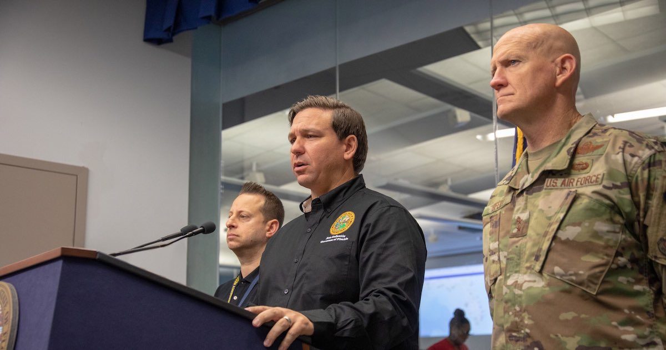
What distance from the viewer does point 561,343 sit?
50.6 inches

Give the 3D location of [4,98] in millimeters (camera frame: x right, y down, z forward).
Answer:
(-1980, -460, 4066)

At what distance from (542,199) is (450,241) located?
3.72 m

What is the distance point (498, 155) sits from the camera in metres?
3.51

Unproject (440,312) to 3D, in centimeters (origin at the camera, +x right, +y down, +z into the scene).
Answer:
(68, 86, 424)

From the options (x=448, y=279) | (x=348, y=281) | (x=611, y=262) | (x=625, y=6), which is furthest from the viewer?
(x=448, y=279)

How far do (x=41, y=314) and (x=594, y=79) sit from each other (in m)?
2.87

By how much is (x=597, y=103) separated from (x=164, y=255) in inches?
114

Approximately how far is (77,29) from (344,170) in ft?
10.4

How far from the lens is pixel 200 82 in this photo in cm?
514

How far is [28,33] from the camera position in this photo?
4.23 meters

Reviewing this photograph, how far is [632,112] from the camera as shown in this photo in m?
3.11

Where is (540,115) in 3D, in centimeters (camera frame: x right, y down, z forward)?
(46, -13, 150)

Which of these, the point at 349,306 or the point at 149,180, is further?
the point at 149,180

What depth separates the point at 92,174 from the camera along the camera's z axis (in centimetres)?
434

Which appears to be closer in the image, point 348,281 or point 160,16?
point 348,281

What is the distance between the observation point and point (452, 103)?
12.6 feet

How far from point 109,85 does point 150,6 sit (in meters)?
0.72

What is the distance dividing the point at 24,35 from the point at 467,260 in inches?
122

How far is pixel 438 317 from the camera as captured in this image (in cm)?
430

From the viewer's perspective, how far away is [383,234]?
1.66 meters

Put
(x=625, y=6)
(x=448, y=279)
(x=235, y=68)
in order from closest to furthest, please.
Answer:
(x=625, y=6)
(x=448, y=279)
(x=235, y=68)
